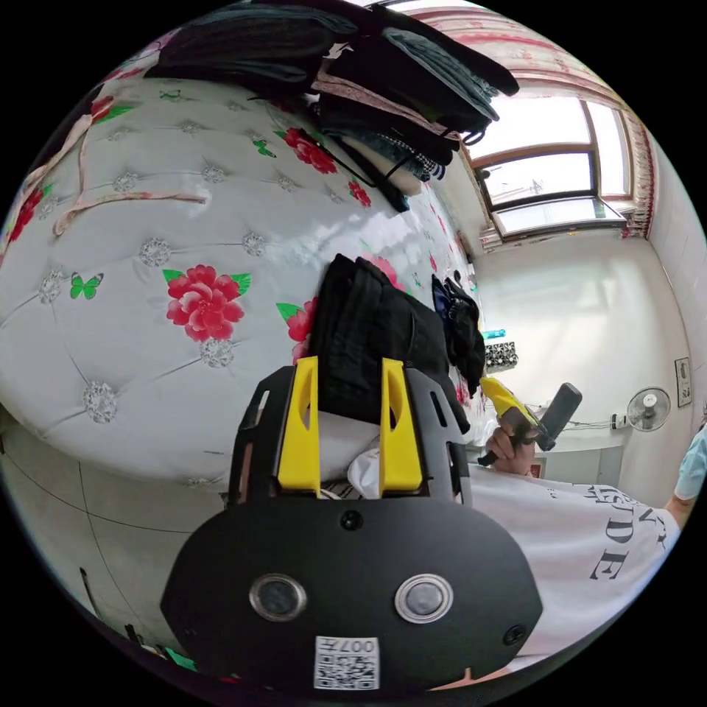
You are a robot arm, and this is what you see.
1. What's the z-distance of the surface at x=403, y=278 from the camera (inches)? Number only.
25.3
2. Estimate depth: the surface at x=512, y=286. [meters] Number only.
2.218
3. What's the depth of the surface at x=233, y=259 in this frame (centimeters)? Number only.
24.1
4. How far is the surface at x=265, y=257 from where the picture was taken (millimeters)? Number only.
282
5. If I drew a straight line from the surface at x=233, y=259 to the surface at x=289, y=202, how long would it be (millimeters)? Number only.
186
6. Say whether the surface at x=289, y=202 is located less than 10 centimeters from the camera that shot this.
no
